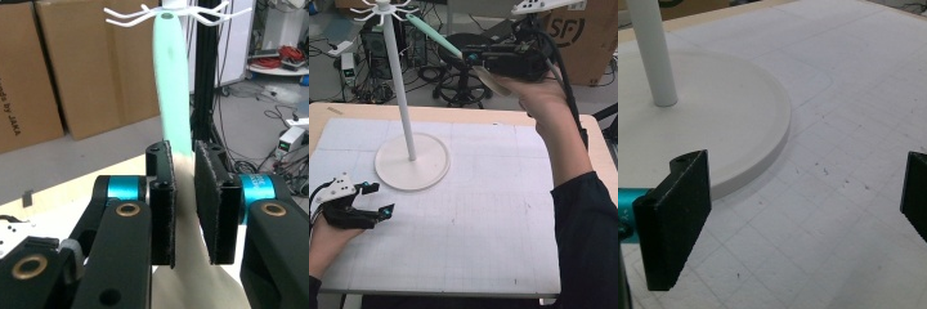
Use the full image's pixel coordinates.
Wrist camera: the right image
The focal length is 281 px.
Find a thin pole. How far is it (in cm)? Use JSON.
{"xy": [653, 52], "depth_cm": 19.6}
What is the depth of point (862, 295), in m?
0.140
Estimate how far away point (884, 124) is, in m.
0.254
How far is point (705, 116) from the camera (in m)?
0.221
